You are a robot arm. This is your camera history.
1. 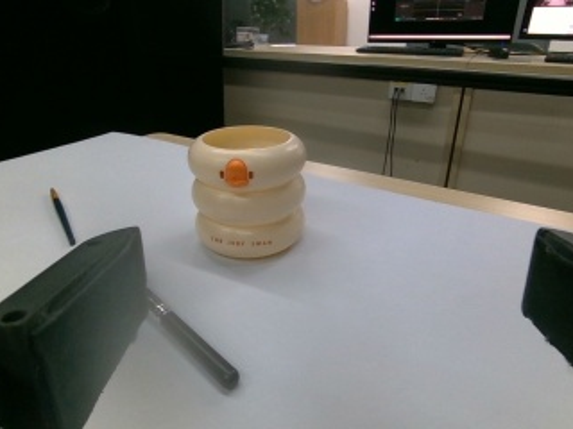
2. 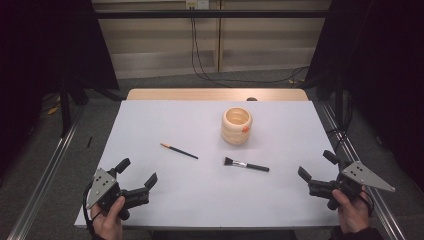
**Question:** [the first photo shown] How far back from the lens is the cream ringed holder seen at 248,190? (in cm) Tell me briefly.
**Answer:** 30.9 centimeters, roughly.

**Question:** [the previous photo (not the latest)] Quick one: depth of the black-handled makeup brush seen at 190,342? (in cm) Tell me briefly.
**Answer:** Close to 24.6 centimeters.

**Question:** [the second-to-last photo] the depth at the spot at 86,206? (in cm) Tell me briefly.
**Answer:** It's 44.9 centimeters away.

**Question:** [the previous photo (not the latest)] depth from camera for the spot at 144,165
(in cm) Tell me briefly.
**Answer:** It's 57.2 centimeters away.

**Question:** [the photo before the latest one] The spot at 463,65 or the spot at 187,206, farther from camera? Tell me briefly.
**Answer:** It's the spot at 463,65.

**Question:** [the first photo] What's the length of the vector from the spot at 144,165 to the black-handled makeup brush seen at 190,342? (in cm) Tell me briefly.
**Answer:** Around 38.9 centimeters.

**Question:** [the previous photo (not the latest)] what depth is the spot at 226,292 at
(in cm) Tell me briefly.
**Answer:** Roughly 30.6 centimeters.

